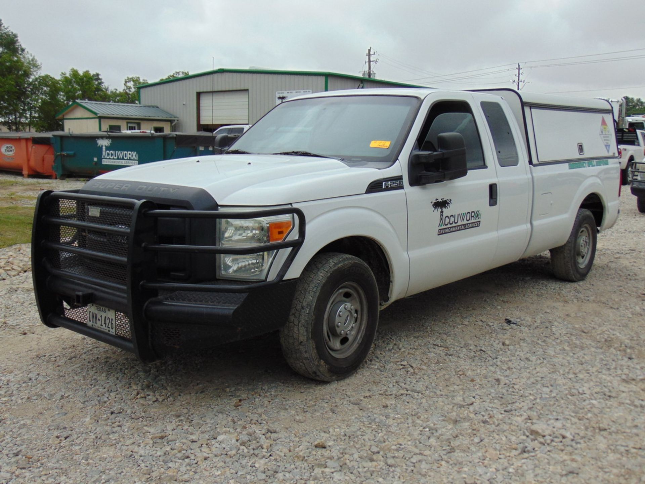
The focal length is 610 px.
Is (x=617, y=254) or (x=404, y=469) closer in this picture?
(x=404, y=469)

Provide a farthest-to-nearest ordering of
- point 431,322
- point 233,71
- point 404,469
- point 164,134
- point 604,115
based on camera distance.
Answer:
1. point 233,71
2. point 164,134
3. point 604,115
4. point 431,322
5. point 404,469

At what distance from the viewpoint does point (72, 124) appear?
4194 centimetres

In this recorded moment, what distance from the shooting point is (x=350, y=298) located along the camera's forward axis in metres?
4.12

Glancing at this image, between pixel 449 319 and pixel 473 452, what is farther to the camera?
pixel 449 319

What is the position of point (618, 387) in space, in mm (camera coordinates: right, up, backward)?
(1978, -971, -4043)

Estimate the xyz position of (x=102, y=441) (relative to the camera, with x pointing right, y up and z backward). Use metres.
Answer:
(-1.19, -1.08, -3.29)

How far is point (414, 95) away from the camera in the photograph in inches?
190

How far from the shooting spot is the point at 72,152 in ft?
64.4

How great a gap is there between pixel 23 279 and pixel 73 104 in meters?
38.7

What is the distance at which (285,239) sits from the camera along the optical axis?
3518 millimetres

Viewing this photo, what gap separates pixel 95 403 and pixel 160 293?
87cm

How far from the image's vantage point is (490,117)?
5480 mm

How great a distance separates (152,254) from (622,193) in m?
20.2

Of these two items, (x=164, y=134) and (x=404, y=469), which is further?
(x=164, y=134)

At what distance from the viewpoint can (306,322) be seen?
12.1 ft

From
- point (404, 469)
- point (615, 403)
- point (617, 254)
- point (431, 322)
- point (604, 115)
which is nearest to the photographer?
point (404, 469)

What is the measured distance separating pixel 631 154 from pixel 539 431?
796 inches

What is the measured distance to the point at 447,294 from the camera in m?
6.41

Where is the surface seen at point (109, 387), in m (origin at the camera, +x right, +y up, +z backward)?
(-1.39, -0.95, -3.96)

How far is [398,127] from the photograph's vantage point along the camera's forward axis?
4.58 m

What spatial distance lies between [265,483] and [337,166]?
2162mm

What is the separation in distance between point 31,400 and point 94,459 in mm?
949
